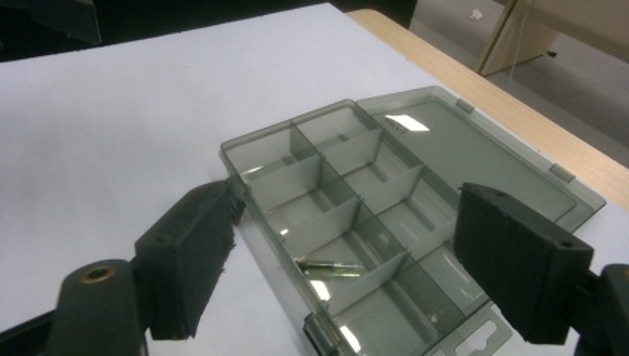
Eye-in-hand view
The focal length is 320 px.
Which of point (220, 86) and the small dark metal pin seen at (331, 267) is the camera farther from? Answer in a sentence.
Of point (220, 86) and the small dark metal pin seen at (331, 267), the one farther from the camera is point (220, 86).
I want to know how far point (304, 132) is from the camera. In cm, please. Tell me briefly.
The camera sees point (304, 132) at a depth of 29.3 centimeters.
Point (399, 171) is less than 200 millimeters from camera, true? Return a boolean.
false
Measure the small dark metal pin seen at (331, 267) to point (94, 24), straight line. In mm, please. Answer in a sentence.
The small dark metal pin seen at (331, 267) and point (94, 24) are 210 millimeters apart.
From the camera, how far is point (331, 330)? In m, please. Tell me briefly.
From the lens, point (331, 330) is about 0.166 meters away.
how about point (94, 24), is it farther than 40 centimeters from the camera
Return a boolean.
false
